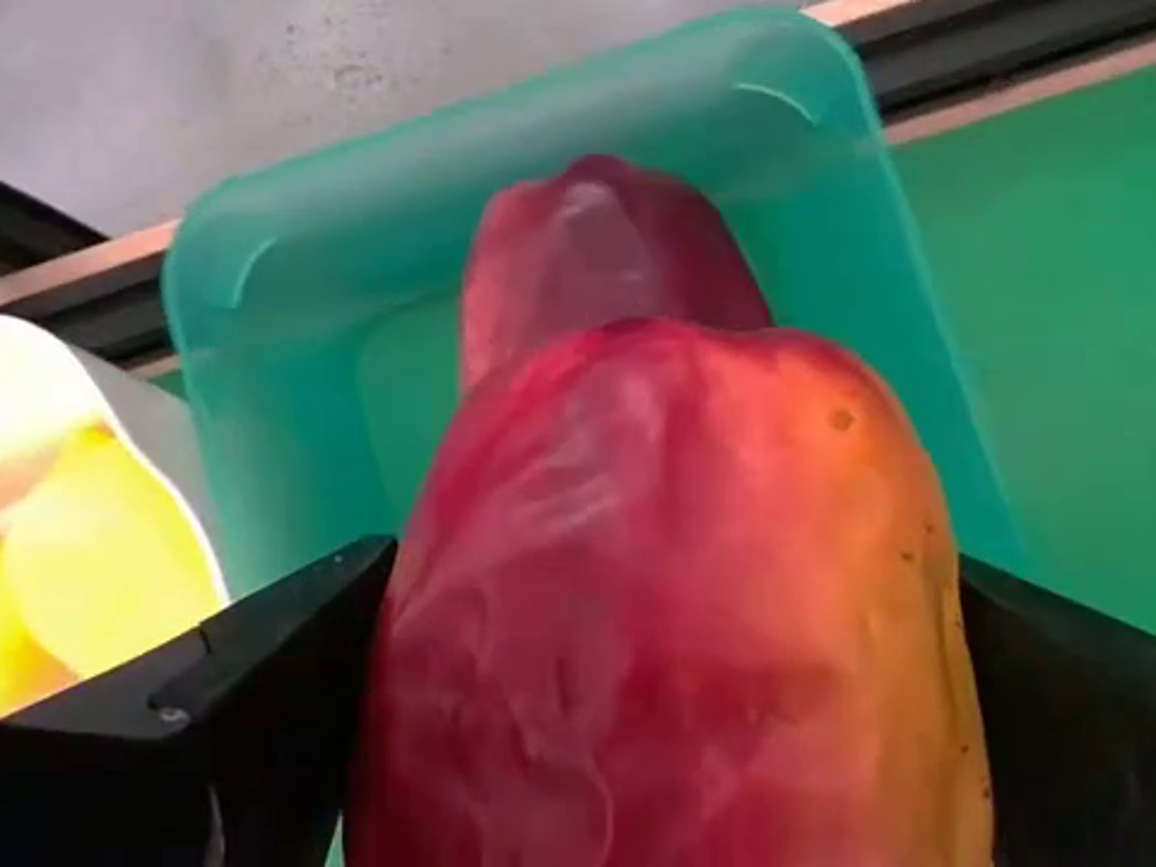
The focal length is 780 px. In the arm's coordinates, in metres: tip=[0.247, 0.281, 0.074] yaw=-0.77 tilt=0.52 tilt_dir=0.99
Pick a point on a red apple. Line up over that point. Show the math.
Red apple: at (673, 600)
Going straight down, the gripper lands at: (625, 577)
Error right in the image ≈ 0.005 m
Error up in the image ≈ -0.002 m
Image right, in the arm's axes = (cos(yaw), sin(yaw)) = (cos(-0.77), sin(-0.77)) = (0.718, -0.696)
Image up, in the arm's axes = (-sin(yaw), cos(yaw)) = (0.696, 0.718)
Move = error right * image right + error up * image up = 0.005 * (0.718, -0.696) + (-0.002) * (0.696, 0.718) = (0.002, -0.005) m
New position = tip + move = (0.247, 0.281) + (0.002, -0.005) = (0.249, 0.276) m
Distance to move = sqrt(0.002^2 + (-0.005)^2) = 0.005 m
Lined up already (within 0.02 m)? 0.005 < 0.02, so yes
